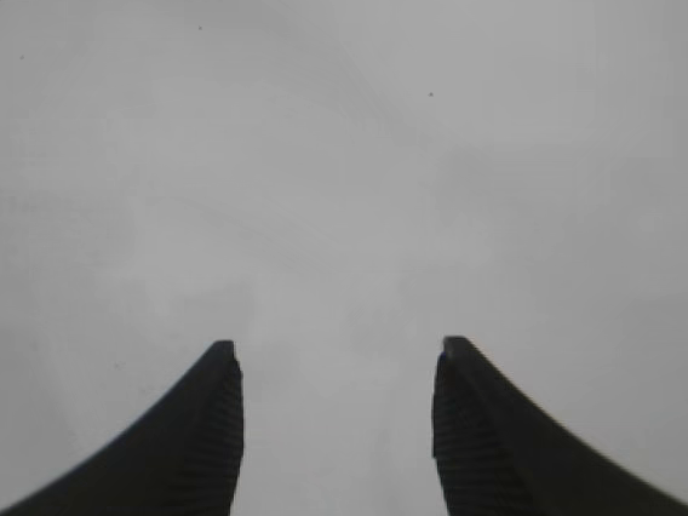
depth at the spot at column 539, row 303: 0.288 meters
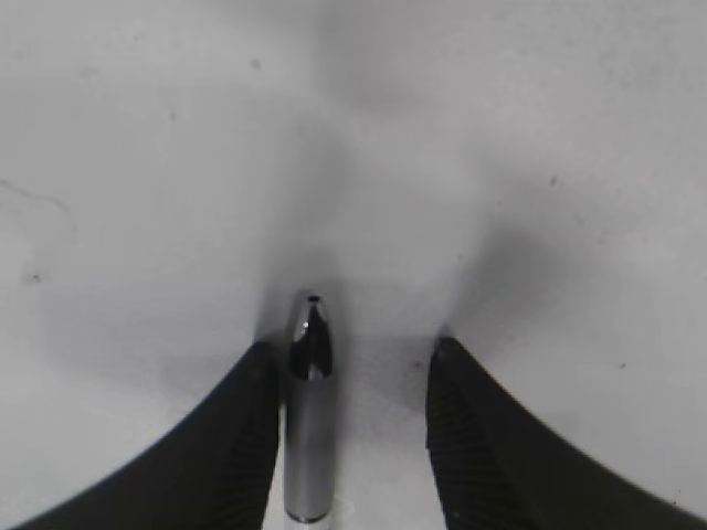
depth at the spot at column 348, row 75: 0.093 meters
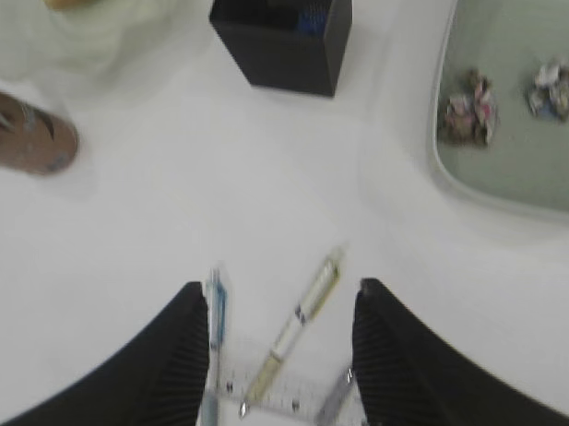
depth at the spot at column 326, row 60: 0.286 meters
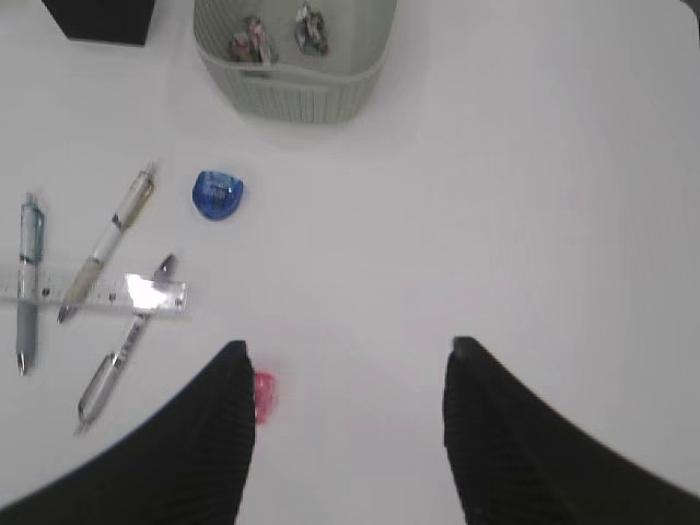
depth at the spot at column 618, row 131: 0.498 meters
